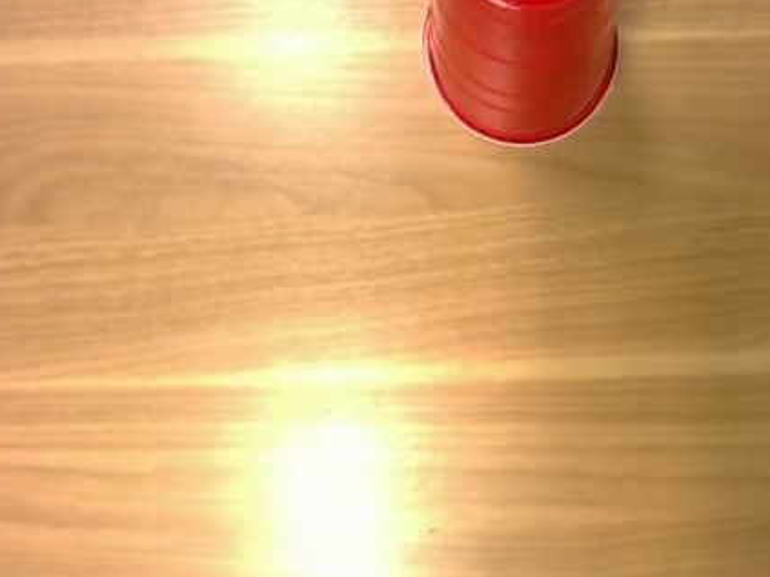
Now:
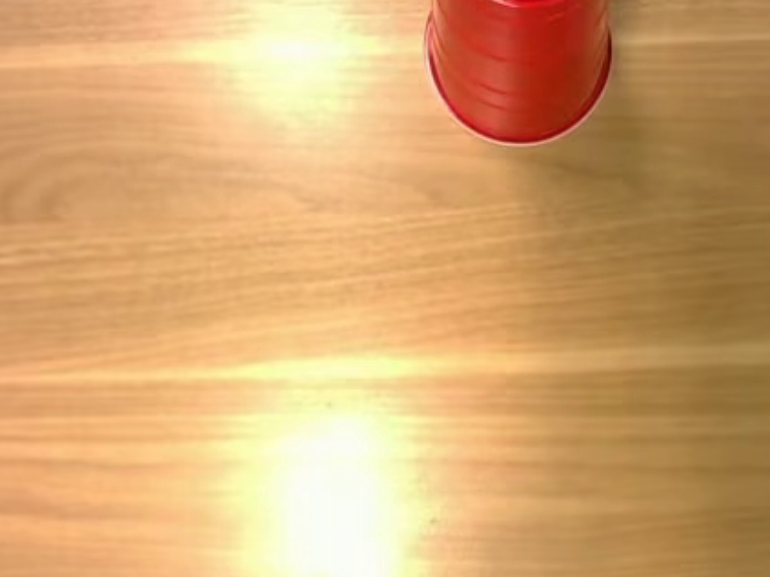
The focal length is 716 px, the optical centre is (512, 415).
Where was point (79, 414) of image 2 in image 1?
[72, 420]
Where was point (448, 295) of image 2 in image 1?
[449, 301]
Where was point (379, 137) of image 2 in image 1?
[378, 137]
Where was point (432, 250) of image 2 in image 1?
[432, 254]
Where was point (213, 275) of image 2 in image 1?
[208, 279]
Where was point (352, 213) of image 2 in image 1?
[350, 216]
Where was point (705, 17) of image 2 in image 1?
[715, 12]
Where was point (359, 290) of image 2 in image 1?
[358, 295]
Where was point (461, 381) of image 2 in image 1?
[462, 388]
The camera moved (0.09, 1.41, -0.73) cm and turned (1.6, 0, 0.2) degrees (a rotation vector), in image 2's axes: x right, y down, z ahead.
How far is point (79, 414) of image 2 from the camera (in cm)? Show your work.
In image 1: (72, 420)
Lens distortion: small
With the camera's turn undone = (72, 420) rotated by (-1.6, 0, -0.2) degrees = (72, 442)
Shift in y = 442 - 414 = 28 px
Pixels from centre = 442 - 415 = 27 px
Depth = (focal length × move down - pixels from centre × move ahead) / shift = (716 × 1.41 - 27 × (-0.73)) / 28 = (1009.56 - (-19.71)) / 28 = 1029.27 / 28 = 36.8 cm
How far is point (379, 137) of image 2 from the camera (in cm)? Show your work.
In image 1: (378, 137)
Lens distortion: small
With the camera's turn undone = (378, 137) rotated by (-1.6, 0, -0.2) degrees = (378, 160)
Shift in y = 160 - 137 = 23 px
Pixels from centre = 160 - 415 = -255 px
Depth = (focal length × move down - pixels from centre × move ahead) / shift = (716 × 1.41 - (-255) × (-0.73)) / 23 = (1009.56 - 186.15) / 23 = 823.41 / 23 = 35.8 cm
